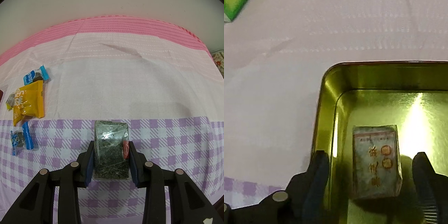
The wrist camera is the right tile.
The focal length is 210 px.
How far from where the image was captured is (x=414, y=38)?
18.5 cm

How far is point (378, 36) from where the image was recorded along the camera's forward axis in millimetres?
194

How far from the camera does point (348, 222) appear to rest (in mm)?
152

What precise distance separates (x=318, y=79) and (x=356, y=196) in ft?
0.357

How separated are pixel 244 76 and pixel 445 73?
200 millimetres

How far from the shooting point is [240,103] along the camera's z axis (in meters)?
0.208

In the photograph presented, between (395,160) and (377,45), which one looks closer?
(395,160)

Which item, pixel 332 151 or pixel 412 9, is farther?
pixel 412 9

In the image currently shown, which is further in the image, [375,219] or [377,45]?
[377,45]

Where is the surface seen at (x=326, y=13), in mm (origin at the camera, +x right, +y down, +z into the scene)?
(-14, -109, 218)

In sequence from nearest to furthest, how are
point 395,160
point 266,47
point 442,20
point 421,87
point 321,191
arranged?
point 321,191, point 395,160, point 421,87, point 442,20, point 266,47

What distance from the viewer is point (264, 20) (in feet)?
0.785

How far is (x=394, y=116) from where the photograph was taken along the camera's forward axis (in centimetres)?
16.7

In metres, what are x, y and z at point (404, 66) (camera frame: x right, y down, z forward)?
(0.044, -0.029, 0.128)

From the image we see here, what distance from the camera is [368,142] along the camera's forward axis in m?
0.143

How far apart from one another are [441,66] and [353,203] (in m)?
0.121

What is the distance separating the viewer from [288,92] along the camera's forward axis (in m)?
0.198

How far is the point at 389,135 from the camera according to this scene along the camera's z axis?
14.1 cm

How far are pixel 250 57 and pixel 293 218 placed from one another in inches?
7.84

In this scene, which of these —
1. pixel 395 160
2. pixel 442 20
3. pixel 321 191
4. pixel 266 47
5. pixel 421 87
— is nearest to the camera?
pixel 321 191

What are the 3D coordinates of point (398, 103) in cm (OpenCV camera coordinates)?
(5.2, -0.6, 16.9)

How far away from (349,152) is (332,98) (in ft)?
0.148

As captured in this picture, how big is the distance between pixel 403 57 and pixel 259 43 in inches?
6.40
